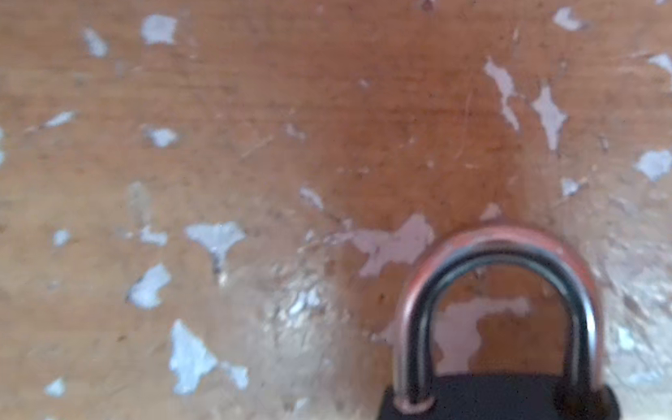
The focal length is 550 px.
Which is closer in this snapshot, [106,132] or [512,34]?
[512,34]

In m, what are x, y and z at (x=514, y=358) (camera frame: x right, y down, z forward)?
(0.036, 0.028, 0.107)

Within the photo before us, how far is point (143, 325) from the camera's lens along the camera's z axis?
0.393 feet

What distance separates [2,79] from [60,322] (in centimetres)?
4.2

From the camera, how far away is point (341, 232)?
10.6cm

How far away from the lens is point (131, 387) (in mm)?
125

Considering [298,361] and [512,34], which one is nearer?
[512,34]

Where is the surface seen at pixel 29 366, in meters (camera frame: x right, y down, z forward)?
(-0.054, 0.026, 0.127)

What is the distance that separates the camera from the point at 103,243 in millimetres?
116

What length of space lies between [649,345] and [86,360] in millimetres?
109

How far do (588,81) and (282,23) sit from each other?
0.177ft

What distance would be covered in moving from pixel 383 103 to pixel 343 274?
0.104ft

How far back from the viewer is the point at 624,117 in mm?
88

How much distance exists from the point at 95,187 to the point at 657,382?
11.3cm

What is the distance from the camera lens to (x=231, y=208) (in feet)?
0.357

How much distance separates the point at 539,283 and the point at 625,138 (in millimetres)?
31

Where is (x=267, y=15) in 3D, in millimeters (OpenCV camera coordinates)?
(-10, -31, 96)

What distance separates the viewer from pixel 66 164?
112 millimetres

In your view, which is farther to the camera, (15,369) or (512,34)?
(15,369)

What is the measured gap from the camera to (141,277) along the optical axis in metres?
0.117

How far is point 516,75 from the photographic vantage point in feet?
0.296
